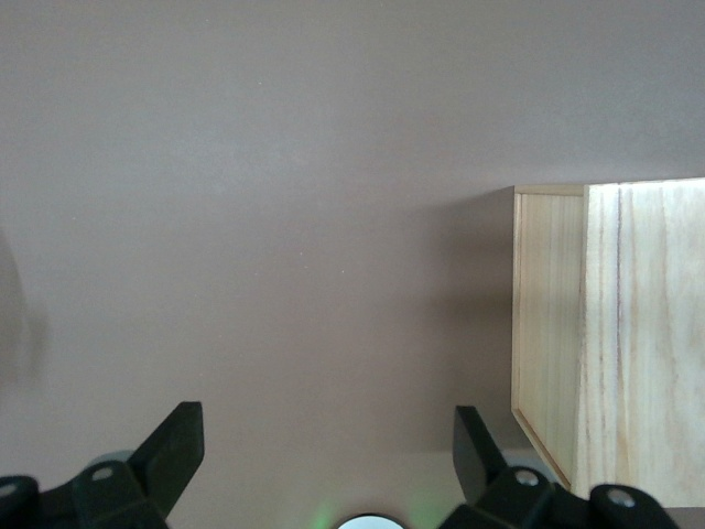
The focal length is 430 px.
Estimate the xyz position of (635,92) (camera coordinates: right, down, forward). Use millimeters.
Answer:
(378, -240, 573)

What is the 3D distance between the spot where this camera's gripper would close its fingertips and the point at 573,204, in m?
0.37

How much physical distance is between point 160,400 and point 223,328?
0.16 meters

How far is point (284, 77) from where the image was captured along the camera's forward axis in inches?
22.98

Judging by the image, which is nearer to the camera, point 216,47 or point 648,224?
point 648,224

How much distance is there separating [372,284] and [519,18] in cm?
41.1

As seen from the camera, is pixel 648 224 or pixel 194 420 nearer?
pixel 194 420

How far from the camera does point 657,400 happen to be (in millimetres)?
426

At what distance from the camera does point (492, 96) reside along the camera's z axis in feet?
1.90

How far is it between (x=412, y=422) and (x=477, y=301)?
0.22m

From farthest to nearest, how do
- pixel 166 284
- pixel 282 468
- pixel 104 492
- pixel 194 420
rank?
pixel 282 468 > pixel 166 284 > pixel 194 420 > pixel 104 492

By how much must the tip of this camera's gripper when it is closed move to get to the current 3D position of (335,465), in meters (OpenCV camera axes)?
(-0.023, 0.255, 0.523)

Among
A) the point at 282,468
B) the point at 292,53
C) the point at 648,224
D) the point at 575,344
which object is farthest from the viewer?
the point at 282,468

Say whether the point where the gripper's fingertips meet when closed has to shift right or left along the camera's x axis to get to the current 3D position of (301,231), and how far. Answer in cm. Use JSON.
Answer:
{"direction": "left", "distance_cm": 6.9}

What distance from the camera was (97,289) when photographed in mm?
647

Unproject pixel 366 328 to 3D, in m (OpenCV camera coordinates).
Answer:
(0.016, 0.090, 0.645)

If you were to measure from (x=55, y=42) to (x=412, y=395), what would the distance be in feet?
2.36

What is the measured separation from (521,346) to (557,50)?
16.08 inches

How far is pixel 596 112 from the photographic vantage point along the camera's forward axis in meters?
0.58

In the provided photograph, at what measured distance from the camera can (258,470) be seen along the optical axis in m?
0.69

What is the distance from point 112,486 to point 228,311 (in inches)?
21.96

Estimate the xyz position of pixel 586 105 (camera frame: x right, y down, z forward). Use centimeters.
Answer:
(31.5, -22.4, 57.8)

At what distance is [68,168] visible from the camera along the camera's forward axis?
0.61 m

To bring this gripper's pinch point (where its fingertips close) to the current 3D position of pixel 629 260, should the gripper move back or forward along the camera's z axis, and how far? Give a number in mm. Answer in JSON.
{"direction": "forward", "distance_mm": 237}

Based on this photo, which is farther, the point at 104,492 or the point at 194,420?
the point at 194,420

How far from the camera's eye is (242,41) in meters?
0.58

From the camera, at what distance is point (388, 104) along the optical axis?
0.59 meters
